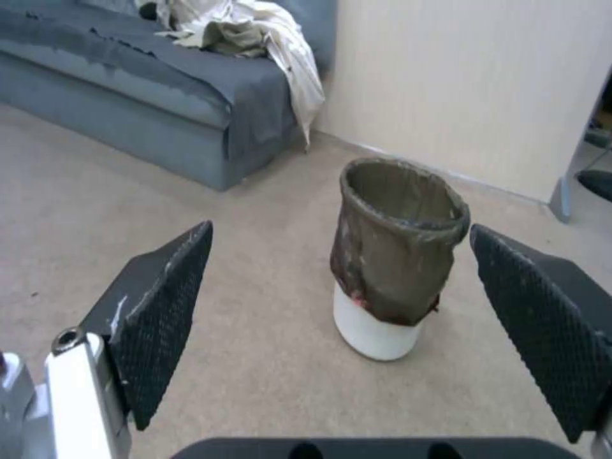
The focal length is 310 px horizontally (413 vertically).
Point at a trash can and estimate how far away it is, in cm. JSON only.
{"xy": [402, 222], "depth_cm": 49.1}
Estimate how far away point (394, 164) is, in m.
0.672
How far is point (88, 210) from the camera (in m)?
0.812
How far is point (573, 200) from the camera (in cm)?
146.0
